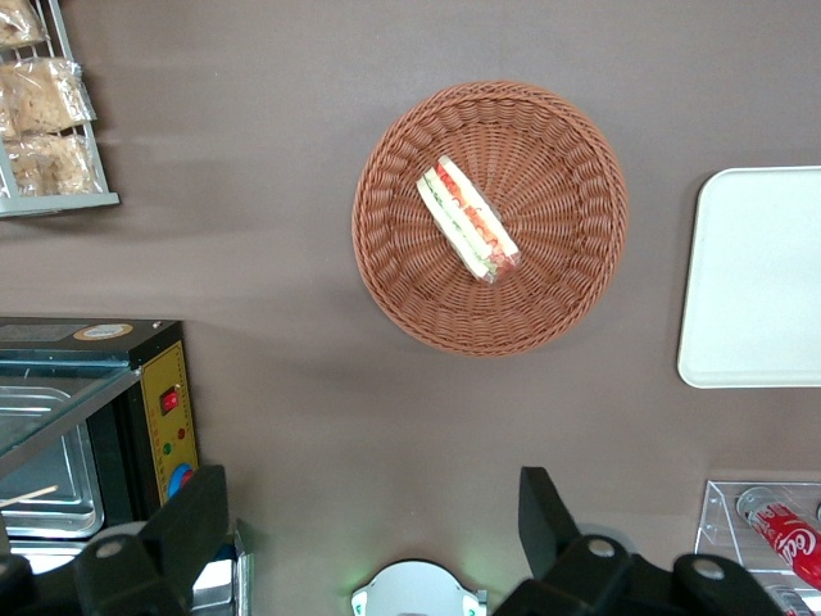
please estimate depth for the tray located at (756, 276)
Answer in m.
The estimated depth of the tray located at (756, 276) from the camera is 0.586 meters.
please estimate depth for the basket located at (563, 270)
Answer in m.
The estimated depth of the basket located at (563, 270) from the camera is 0.579 meters.
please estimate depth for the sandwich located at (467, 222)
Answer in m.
The estimated depth of the sandwich located at (467, 222) from the camera is 0.488 meters.
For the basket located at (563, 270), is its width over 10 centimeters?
Yes
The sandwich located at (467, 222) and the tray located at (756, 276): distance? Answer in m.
The 3D distance between the sandwich located at (467, 222) and the tray located at (756, 276) comes to 0.369 meters.
